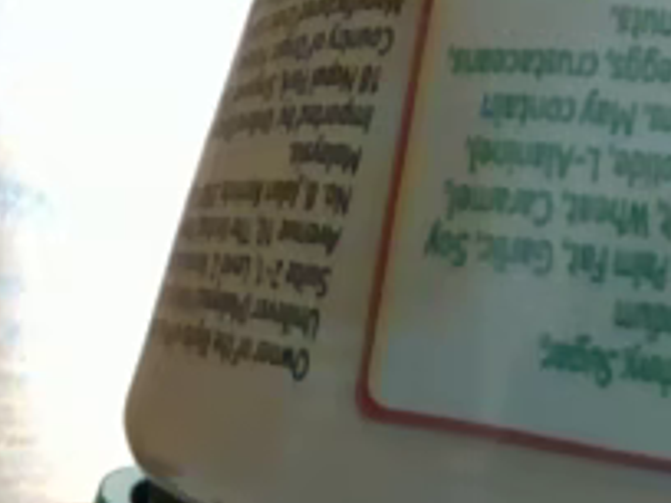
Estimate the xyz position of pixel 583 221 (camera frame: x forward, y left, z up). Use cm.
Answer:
(5.7, -1.3, 0.2)

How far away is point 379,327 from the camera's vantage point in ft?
0.201

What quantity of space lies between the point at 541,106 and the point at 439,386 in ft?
0.054

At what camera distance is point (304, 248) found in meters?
0.066

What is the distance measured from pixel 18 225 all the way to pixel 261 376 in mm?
114

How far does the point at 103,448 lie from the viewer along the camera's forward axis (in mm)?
230

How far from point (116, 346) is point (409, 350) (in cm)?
14.7

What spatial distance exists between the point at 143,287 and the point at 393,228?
130 millimetres

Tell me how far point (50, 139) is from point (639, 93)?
0.114 meters

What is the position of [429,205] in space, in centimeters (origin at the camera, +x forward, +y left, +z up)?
(6.1, -0.5, 0.3)

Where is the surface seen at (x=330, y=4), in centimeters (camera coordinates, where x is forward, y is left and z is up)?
(7.1, 0.0, 1.6)

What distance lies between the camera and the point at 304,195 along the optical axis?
2.66 inches

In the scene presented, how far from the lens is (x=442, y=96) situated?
0.062 metres

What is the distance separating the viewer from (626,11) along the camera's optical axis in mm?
58

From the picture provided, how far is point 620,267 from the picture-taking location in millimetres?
56

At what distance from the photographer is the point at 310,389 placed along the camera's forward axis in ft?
0.208

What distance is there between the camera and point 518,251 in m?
0.058
